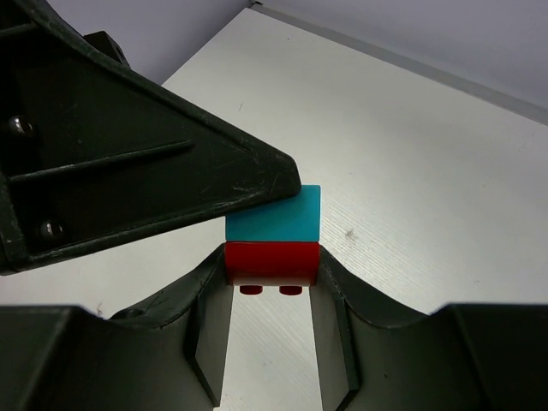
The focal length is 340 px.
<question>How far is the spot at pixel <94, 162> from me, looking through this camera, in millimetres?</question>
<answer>About 97 millimetres.</answer>
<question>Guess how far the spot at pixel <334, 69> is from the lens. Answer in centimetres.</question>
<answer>About 53.9 centimetres.</answer>
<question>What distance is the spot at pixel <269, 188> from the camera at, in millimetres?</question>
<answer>About 107 millimetres.</answer>
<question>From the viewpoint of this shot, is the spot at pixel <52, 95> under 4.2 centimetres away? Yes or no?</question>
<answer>No.</answer>
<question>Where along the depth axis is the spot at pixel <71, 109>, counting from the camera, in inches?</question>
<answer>About 3.8 inches.</answer>
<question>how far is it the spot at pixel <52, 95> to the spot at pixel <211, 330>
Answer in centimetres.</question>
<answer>About 8.1 centimetres.</answer>
